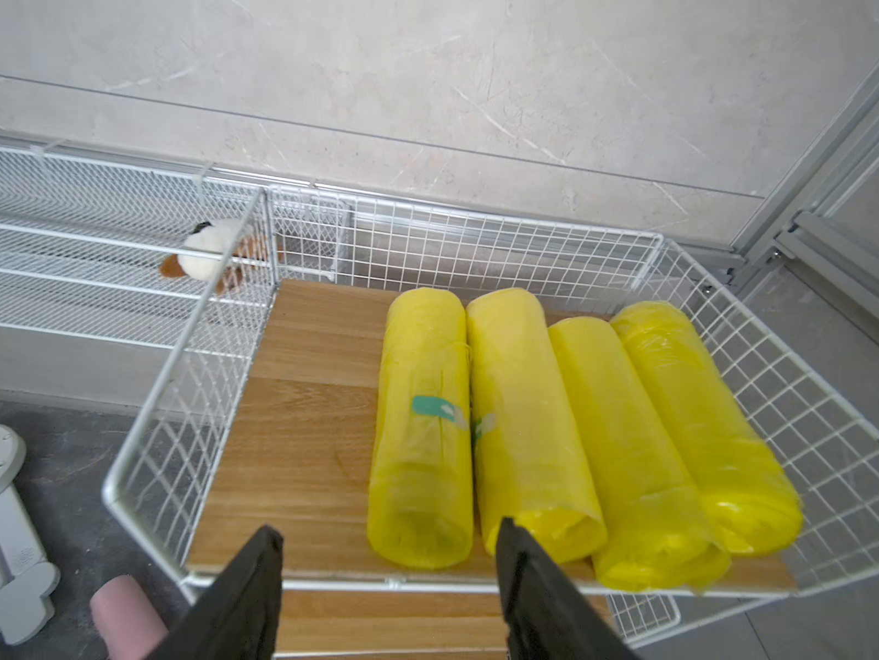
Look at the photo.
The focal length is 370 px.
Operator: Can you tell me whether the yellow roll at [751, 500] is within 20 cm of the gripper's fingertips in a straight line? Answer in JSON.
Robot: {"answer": true}
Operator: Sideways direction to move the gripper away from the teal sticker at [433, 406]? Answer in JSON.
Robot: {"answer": "left"}
